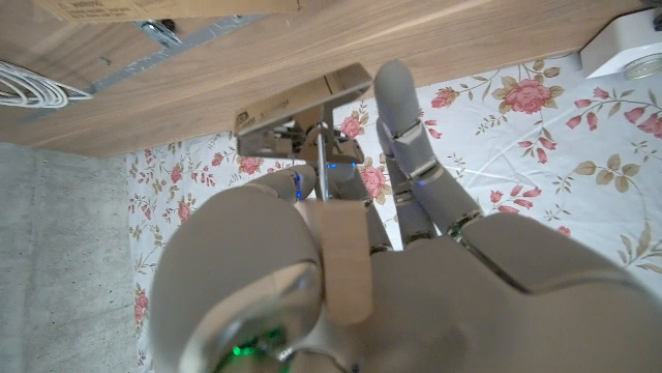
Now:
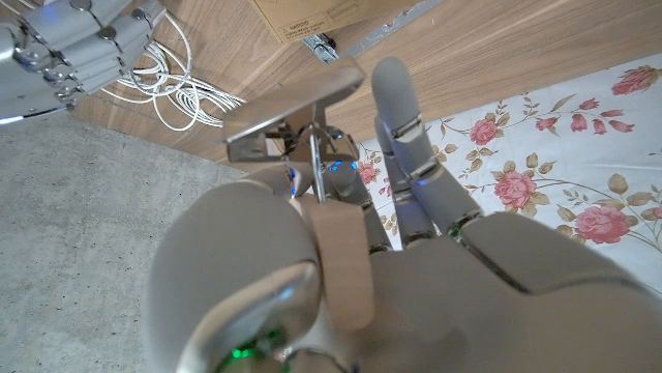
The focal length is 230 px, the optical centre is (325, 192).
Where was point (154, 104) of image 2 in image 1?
out of view
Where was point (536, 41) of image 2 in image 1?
[380, 57]
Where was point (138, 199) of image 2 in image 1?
out of view
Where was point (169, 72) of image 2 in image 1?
out of view
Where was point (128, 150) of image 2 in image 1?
out of view
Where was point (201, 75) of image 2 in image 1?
out of view
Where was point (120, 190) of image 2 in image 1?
out of view
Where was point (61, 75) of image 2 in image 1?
out of view
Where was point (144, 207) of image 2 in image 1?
out of view
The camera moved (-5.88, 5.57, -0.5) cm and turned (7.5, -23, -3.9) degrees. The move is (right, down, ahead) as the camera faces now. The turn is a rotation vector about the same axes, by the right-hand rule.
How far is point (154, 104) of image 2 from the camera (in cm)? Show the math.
Match in image 1: out of view, so can't triangulate
Depth by eye ≈ 56.9 cm
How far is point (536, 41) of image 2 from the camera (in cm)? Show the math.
Match in image 1: (380, 57)
Lens distortion: small, but non-square pixels can throw off triangulation
Depth by eye ≈ 32.2 cm
